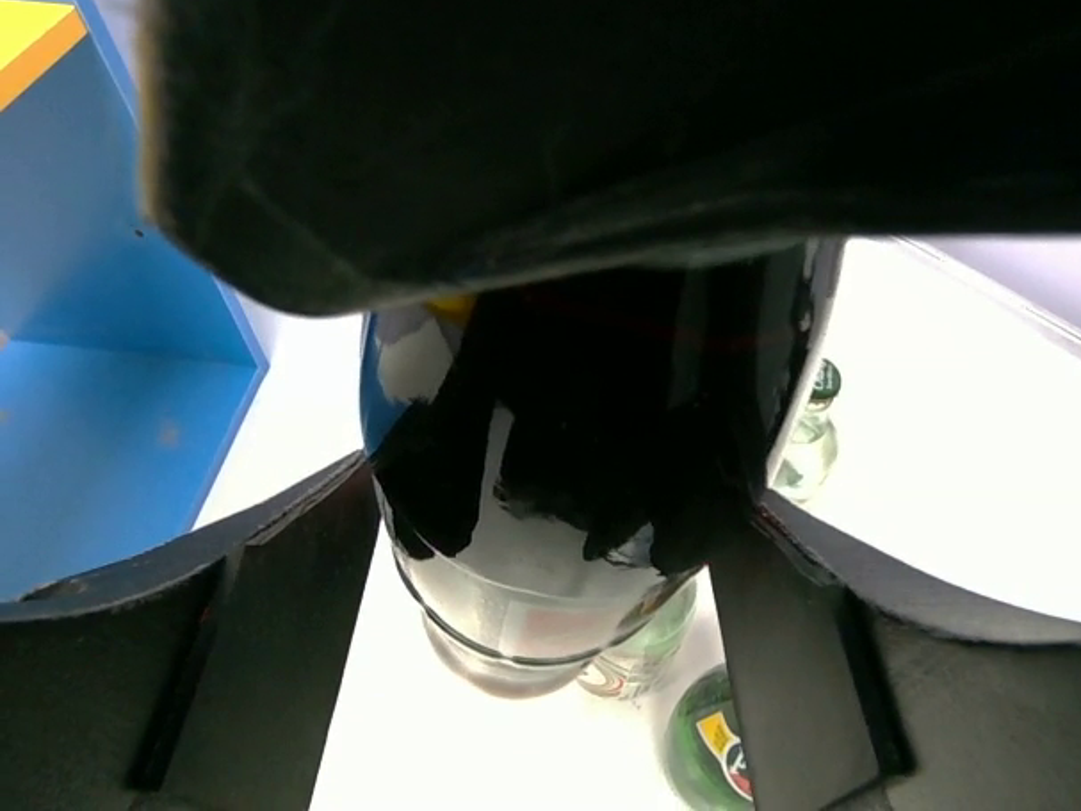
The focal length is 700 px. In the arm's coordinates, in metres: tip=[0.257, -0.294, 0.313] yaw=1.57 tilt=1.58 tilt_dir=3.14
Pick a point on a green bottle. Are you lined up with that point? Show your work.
Green bottle: pixel (706, 767)
Where the gripper would land if lowered vertically: (534, 769)
Offset right in the picture ≈ 0.076 m
Offset up in the picture ≈ -0.014 m
Picture right, in the arm's axes = (cos(yaw), sin(yaw)) = (cos(1.57), sin(1.57)) = (0.001, 1.000)
Picture up, in the arm's axes = (-sin(yaw), cos(yaw)) = (-1.000, 0.001)
Move = offset right × picture right + offset up × picture up = 0.076 × (0.001, 1.000) + (-0.014) × (-1.000, 0.001) = (0.014, 0.076) m
Goal = tip + move = (0.257, -0.294) + (0.014, 0.076) = (0.271, -0.218) m
Length of the move = √(0.014² + 0.076²) = 0.077 m
Lined up (within 0.02 m)? 0.077 ≥ 0.02, so no
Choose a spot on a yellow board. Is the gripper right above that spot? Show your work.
Yellow board: pixel (38, 31)
Where the gripper would land if lowered vertically: (534, 769)
Offset right in the picture ≈ -0.228 m
Offset up in the picture ≈ 0.229 m
Picture right, in the arm's axes = (cos(yaw), sin(yaw)) = (cos(1.57), sin(1.57)) = (0.001, 1.000)
Picture up, in the arm's axes = (-sin(yaw), cos(yaw)) = (-1.000, 0.001)
Move = offset right × picture right + offset up × picture up = -0.228 × (0.001, 1.000) + 0.229 × (-1.000, 0.001) = (-0.229, -0.228) m
Goal = tip + move = (0.257, -0.294) + (-0.229, -0.228) = (0.028, -0.522) m
Length of the move = √((-0.229)² + (-0.228)²) = 0.323 m
Lined up (within 0.02 m)? 0.323 ≥ 0.02, so no
